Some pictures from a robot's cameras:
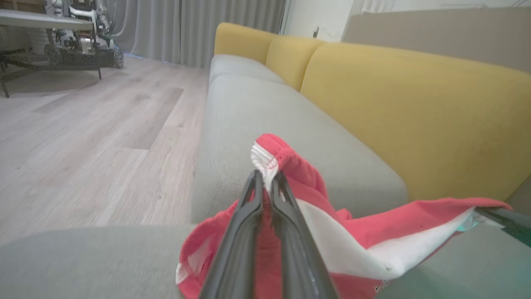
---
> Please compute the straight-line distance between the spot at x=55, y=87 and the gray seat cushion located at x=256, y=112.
Roughly 1757 mm
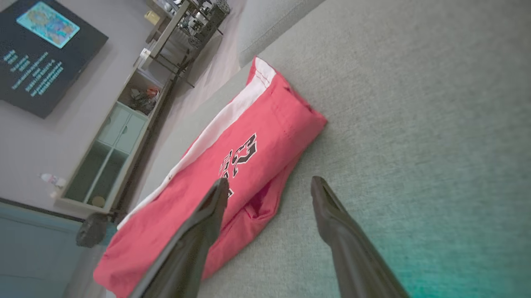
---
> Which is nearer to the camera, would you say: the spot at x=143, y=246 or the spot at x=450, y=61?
The spot at x=450, y=61
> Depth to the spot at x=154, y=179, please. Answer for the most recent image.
Roughly 404 mm
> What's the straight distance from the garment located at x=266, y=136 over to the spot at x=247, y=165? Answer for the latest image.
Roughly 23 mm
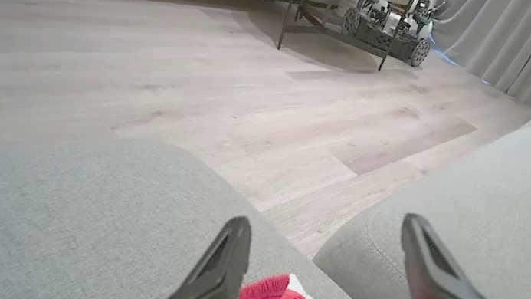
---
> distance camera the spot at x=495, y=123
Roughly 2294 mm
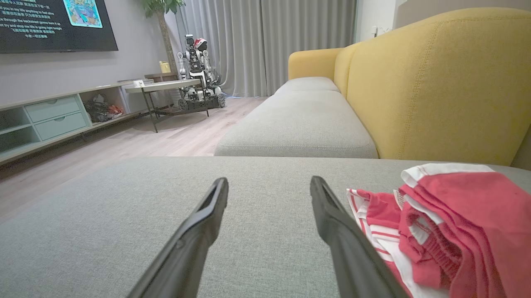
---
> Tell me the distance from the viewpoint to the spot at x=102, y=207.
Roughly 362 mm
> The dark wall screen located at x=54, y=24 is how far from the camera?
Roughly 1834 mm
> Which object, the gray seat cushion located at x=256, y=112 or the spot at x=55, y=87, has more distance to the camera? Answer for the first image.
The spot at x=55, y=87
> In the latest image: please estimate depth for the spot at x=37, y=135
Roughly 1576 mm
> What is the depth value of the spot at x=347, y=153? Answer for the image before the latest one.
Roughly 1380 mm
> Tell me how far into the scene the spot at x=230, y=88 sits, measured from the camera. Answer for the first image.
Roughly 977 mm
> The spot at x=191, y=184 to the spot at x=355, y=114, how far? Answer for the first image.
Roughly 761 mm
